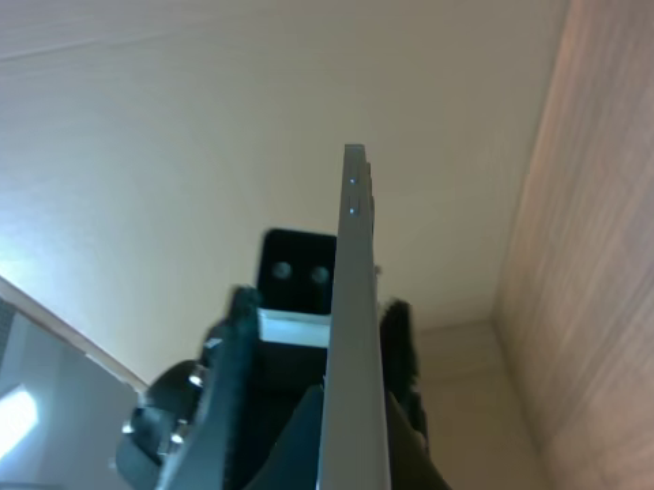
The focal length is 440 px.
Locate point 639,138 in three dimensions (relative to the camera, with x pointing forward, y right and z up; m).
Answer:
(0.343, 0.255, 0.087)

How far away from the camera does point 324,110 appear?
0.472m

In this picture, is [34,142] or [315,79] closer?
[315,79]

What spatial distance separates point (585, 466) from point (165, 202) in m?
0.665

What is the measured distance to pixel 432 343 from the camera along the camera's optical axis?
0.925 m

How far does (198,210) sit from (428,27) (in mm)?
347

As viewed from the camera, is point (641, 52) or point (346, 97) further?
point (346, 97)

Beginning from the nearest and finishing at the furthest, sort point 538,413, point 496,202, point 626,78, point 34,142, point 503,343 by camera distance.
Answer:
point 626,78 < point 34,142 < point 496,202 < point 538,413 < point 503,343

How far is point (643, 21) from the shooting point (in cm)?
31.2

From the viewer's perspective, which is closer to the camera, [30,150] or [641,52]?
[641,52]

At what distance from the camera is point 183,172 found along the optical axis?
0.521 meters

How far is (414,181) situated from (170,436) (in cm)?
43.1

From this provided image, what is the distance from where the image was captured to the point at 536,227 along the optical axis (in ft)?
1.966

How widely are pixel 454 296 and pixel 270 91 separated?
55.3 centimetres

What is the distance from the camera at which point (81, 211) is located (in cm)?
55.5

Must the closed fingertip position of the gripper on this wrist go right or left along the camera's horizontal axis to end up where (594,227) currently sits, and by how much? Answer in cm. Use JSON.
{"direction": "right", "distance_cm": 27.5}

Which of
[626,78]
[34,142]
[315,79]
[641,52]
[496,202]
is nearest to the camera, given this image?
[641,52]

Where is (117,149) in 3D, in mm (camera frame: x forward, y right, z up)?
(486, -224, 103)

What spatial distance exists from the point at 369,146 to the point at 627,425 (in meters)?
0.418

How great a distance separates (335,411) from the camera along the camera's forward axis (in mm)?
66

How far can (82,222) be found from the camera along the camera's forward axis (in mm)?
571

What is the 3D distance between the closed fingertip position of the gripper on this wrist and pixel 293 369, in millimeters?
89

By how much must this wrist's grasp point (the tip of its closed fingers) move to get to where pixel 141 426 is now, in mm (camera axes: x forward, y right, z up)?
(158, -109, -67)

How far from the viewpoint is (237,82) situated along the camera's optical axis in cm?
43.5

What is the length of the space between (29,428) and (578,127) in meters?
2.646

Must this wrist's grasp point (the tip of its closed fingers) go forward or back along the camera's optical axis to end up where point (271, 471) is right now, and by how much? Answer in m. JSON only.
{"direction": "back", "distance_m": 0.035}

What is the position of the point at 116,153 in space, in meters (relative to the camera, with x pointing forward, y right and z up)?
(0.491, -0.228, 0.100)
